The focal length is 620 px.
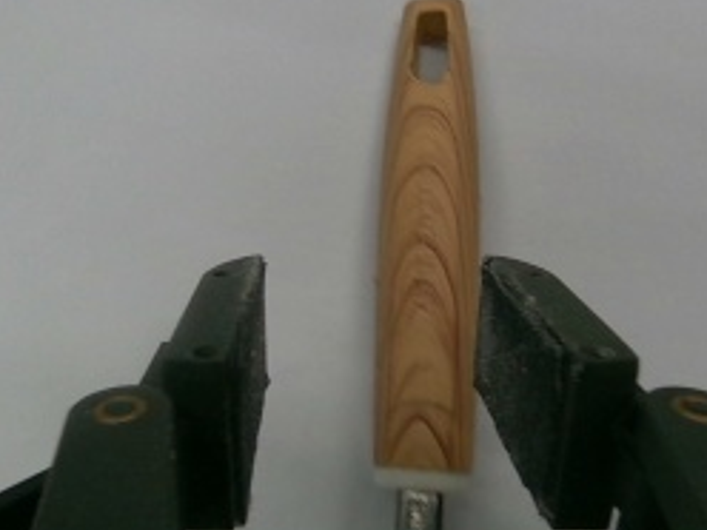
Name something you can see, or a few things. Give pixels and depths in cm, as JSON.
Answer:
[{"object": "wooden handle", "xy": [426, 246], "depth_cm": 14.1}]

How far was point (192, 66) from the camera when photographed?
17.3 centimetres

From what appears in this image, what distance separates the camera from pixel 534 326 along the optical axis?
3.24 inches

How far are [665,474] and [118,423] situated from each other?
5.9cm

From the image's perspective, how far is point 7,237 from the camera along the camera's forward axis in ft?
0.541

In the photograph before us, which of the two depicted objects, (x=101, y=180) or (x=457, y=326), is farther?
(x=101, y=180)

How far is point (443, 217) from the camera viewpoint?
14.3cm

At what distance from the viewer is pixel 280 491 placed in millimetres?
147

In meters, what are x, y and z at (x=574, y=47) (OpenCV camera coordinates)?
(0.058, -0.058, 0.168)

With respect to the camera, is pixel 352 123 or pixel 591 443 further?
pixel 352 123

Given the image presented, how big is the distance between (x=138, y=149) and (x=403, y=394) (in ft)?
0.323

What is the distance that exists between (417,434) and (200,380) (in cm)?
7.0

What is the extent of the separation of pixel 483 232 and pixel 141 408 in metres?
0.108

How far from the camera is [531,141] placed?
163 millimetres

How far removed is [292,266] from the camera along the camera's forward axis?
0.159 m

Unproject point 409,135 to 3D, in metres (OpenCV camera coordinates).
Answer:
(0.013, -0.031, 0.151)

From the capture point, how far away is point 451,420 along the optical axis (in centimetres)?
13.2
